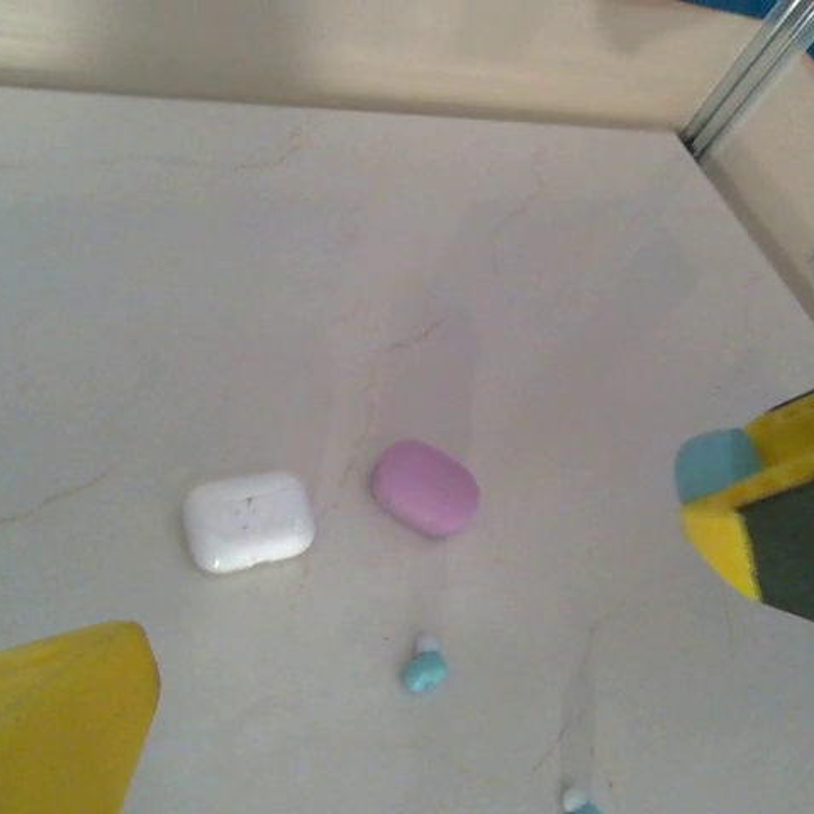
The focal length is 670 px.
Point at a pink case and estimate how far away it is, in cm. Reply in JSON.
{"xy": [418, 484], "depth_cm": 35.6}
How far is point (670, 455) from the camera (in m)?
0.48
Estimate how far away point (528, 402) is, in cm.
45.1
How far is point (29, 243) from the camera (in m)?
0.37
